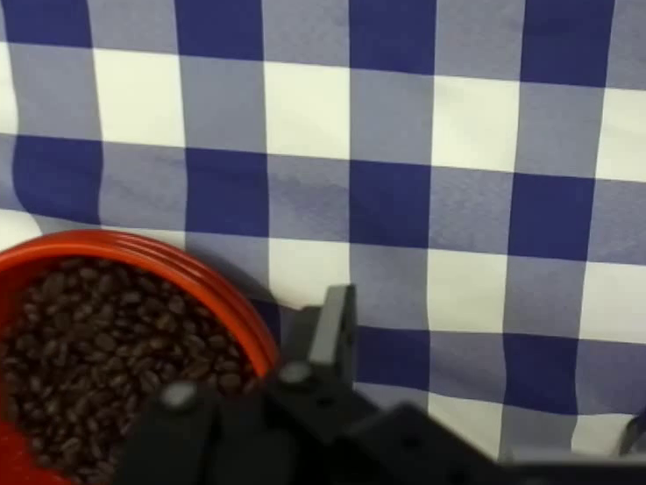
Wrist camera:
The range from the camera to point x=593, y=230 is 31.1 centimetres.
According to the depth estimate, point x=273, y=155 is 32.6 centimetres from the camera.
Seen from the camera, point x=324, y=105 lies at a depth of 31.5 centimetres.
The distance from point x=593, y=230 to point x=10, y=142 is 29.5 centimetres.
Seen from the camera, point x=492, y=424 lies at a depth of 35.0 centimetres.
